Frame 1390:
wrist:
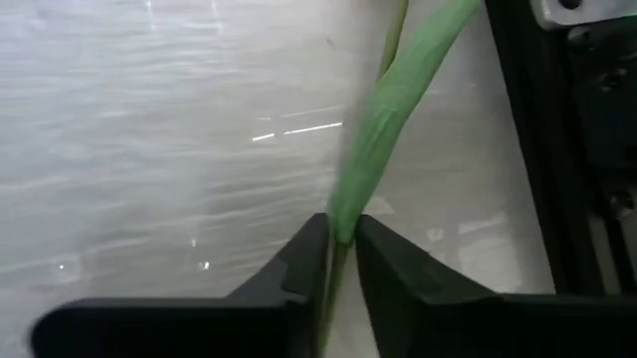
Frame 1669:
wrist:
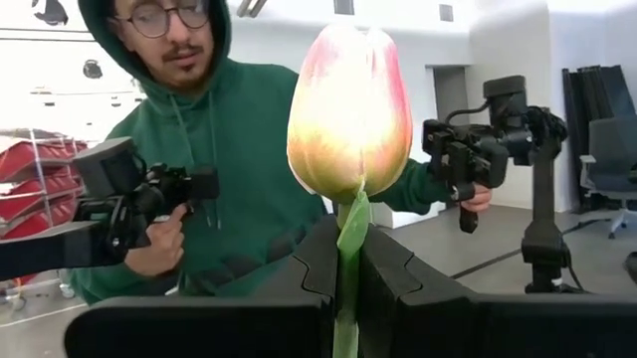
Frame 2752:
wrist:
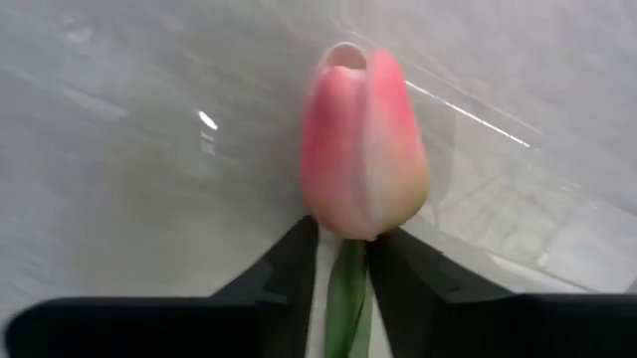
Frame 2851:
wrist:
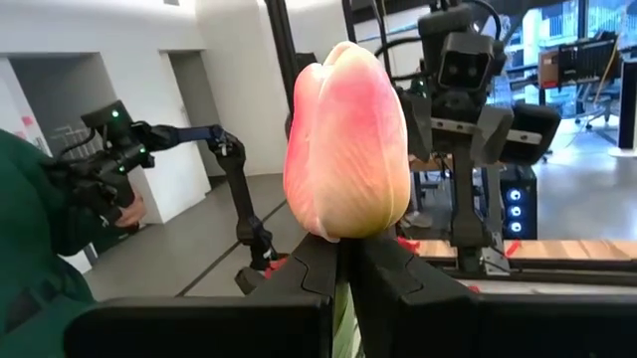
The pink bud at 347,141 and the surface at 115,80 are 415.1 centimeters apart.
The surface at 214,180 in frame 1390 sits 10.9 centimeters from the camera.
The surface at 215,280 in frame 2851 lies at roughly 268.2 centimeters from the camera.
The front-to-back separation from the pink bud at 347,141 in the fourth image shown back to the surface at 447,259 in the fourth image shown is 80.2 centimeters.
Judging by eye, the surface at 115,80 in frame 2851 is 345.3 centimeters from the camera.
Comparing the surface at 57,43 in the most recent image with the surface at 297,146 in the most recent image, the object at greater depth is the surface at 57,43 in the most recent image.
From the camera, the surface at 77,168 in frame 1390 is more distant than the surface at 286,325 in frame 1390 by 6.7 centimeters.
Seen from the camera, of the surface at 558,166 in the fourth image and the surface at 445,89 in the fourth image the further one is the surface at 558,166 in the fourth image.
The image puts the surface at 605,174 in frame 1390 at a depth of 10.5 centimeters.
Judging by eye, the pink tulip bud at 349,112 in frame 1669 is 8.1 centimeters from the camera.
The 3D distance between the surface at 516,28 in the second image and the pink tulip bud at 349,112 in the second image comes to 438.3 centimeters.
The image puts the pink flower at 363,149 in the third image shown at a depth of 8.0 centimeters.
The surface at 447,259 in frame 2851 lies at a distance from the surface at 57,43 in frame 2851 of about 381.1 centimeters.
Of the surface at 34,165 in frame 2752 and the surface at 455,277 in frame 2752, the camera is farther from the surface at 34,165 in frame 2752.
